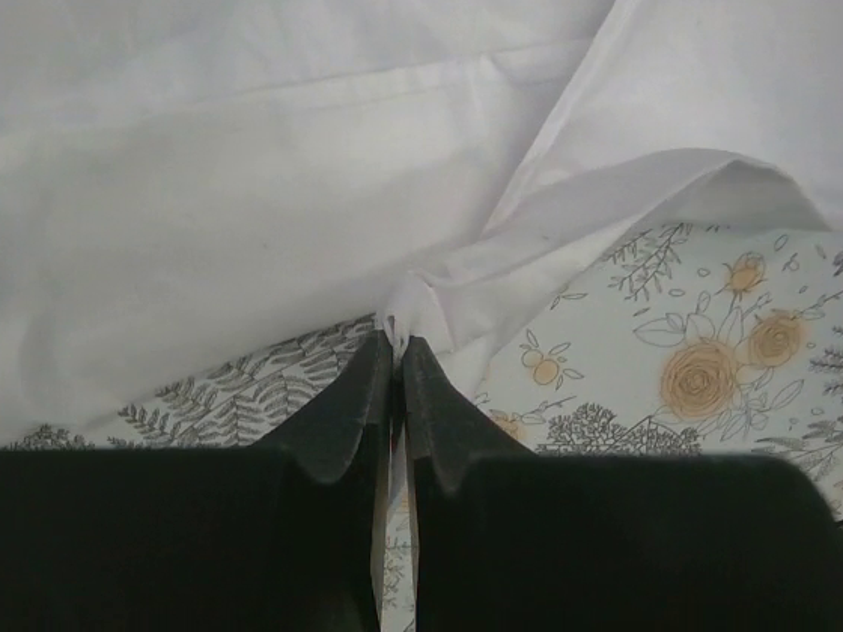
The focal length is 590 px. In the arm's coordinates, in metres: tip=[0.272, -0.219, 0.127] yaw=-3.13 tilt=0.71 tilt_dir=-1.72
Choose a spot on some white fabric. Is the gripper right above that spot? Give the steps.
White fabric: pixel (742, 44)
Where the gripper would land: (366, 273)
Gap right in the picture: about 0.162 m
Gap up in the picture: about 0.097 m
Picture right, in the arm's axes = (cos(yaw), sin(yaw)) = (cos(-3.13), sin(-3.13)) = (-1.000, -0.012)
Picture up, in the arm's axes = (-sin(yaw), cos(yaw)) = (0.012, -1.000)
Move = gap right * picture right + gap up * picture up = 0.162 * (-1.000, -0.012) + 0.097 * (0.012, -1.000) = (-0.161, -0.099) m
Goal = tip + move = (0.272, -0.219) + (-0.161, -0.099) = (0.111, -0.318) m
Distance to move = sqrt((-0.161)^2 + (-0.099)^2) = 0.189 m
Lined up (within 0.02 m)? 0.189 >= 0.02, so no
